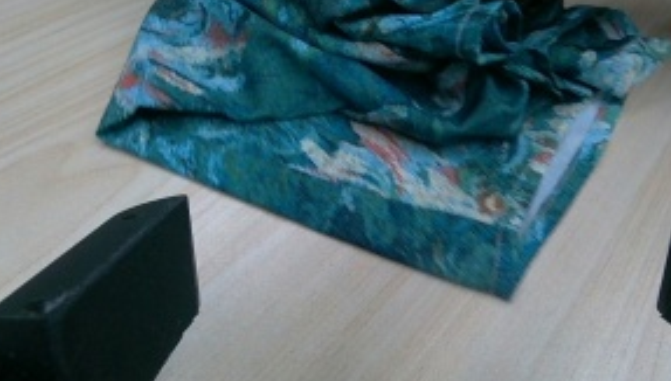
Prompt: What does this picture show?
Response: A crumpled teal fabric item with a painterly pattern lies on a light wood-look surface, with black gripper fingers at the edges of the view.

Prompt: Which object has the greater depth, the patterned cloth at <379, 101> or pixel <330, 358>? Use a full sentence.
Response: Of the pair the patterned cloth at <379, 101> and pixel <330, 358>, the one farther out is the patterned cloth at <379, 101>.

Prompt: Depth reading at pixel <136, 78>? Use a full sentence.
Response: Seen from the camera, pixel <136, 78> lies at a depth of 183 mm.

Prompt: Which has more distance from the camera: pixel <293, 225> or pixel <185, 309>? Use a full sentence.
Response: Between pixel <293, 225> and pixel <185, 309>, the one that lies farther from the camera is pixel <293, 225>.

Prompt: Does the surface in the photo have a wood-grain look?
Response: Yes, it does.

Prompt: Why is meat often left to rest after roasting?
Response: Resting helps the meat hold on to its juices when it is sliced.

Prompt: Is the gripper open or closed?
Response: It is open.

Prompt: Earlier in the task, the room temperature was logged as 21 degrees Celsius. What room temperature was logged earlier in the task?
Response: The logged room temperature was 21 degrees Celsius.

